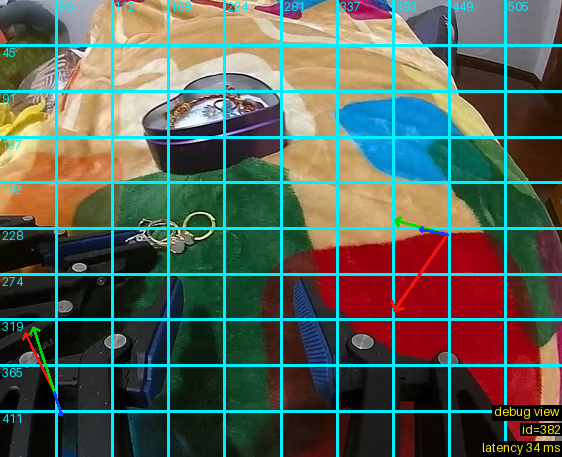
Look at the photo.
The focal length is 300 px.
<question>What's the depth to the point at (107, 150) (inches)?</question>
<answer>8.5</answer>
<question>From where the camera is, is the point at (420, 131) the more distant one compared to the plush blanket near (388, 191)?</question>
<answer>yes</answer>
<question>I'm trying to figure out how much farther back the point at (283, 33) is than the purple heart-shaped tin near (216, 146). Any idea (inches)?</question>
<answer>4.8</answer>
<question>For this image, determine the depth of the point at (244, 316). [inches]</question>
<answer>5.3</answer>
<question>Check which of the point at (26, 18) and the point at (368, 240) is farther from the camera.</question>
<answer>point at (26, 18)</answer>
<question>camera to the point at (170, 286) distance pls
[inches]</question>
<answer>4.1</answer>
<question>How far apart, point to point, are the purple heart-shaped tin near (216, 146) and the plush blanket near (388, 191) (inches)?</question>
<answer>4.3</answer>
